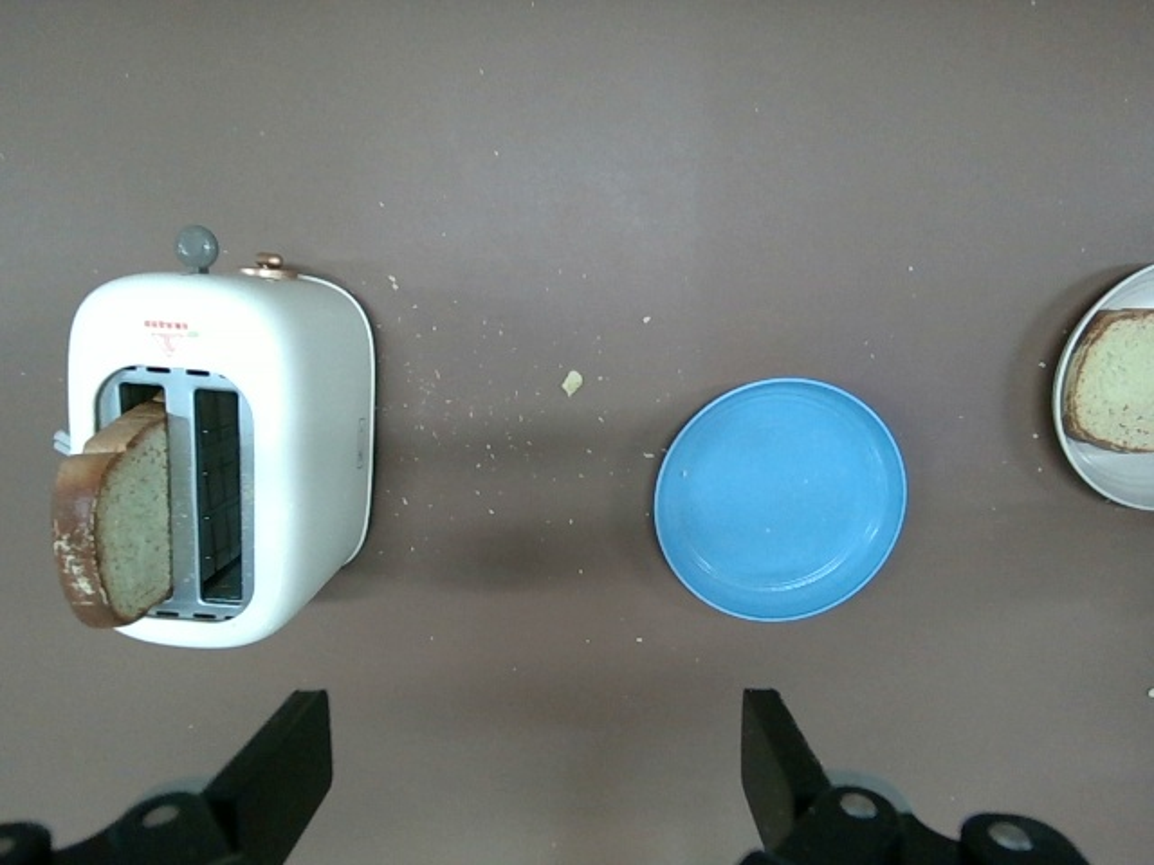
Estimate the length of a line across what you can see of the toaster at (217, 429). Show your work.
True span ≈ 22.0 cm
Edges: (210, 645), (223, 272)
Span in the image = √((223 - 210)² + (645 - 272)²) = 373 px
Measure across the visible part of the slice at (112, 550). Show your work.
True span ≈ 10.4 cm
Edges: (108, 426), (115, 625)
Span in the image = √((115 - 108)² + (625 - 426)²) = 199 px
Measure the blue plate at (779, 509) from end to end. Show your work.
True span ≈ 19.8 cm
Edges: (655, 500), (906, 500)
Span in the image = 906 - 655 = 251 px
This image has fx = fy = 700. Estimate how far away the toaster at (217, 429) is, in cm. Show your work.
Depth = focal length · true span / span in the image = 700 · 22.0 / 373 = 41.3 cm
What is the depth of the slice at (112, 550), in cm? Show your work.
Depth = focal length · true span / span in the image = 700 · 10.4 / 199 = 36.6 cm
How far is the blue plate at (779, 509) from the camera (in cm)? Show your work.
Depth = focal length · true span / span in the image = 700 · 19.8 / 251 = 55.2 cm
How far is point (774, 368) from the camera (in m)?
0.55
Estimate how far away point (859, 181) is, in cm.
52.0
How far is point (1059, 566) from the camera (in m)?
0.58
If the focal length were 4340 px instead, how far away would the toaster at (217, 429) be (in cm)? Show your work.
Depth = focal length · true span / span in the image = 4340 · 22.0 / 373 = 256.0 cm
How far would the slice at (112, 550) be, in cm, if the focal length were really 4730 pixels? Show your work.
Depth = focal length · true span / span in the image = 4730 · 10.4 / 199 = 247.2 cm
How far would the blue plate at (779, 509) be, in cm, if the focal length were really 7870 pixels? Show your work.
Depth = focal length · true span / span in the image = 7870 · 19.8 / 251 = 620.8 cm
